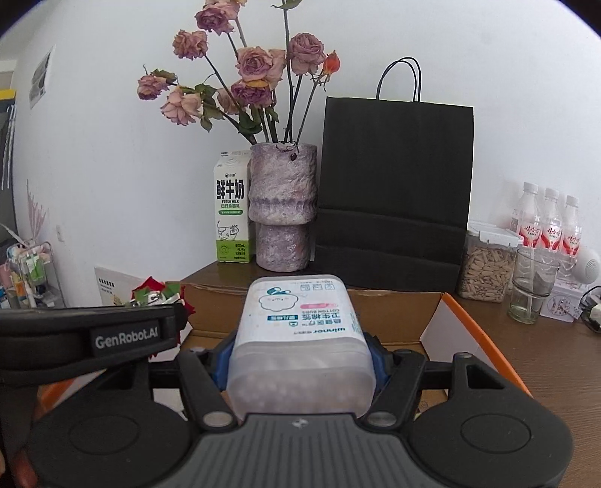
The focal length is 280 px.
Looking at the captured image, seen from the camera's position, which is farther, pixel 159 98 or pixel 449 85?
pixel 159 98

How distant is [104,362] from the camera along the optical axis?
0.225 feet

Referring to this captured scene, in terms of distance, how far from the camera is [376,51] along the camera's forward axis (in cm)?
42.1

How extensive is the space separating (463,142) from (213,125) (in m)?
0.55

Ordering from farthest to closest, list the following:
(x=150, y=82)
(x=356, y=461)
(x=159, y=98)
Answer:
(x=159, y=98), (x=150, y=82), (x=356, y=461)

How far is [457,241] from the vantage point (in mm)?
399

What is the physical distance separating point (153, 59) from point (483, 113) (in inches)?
35.03

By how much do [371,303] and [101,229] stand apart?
1040 mm

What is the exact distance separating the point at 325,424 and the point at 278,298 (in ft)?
0.28

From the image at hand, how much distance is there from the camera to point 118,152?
0.72 meters

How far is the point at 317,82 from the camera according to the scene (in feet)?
0.99

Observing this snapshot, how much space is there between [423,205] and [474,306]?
19.2 centimetres

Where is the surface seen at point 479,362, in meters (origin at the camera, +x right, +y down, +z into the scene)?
(0.061, 0.031, 0.077)

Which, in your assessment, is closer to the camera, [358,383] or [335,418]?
[335,418]

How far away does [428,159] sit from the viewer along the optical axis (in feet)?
1.25

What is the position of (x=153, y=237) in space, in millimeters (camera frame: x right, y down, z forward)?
(-459, -105, 776)

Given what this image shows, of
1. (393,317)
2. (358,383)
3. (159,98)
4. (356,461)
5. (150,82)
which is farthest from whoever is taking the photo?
(159,98)

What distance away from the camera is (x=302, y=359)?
0.333ft

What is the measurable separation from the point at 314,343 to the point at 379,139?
402 mm

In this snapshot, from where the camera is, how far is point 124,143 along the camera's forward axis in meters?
0.70

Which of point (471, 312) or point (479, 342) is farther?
point (471, 312)

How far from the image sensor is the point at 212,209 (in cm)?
66.9

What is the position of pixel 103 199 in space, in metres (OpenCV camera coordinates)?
(-0.732, -0.266, 0.817)
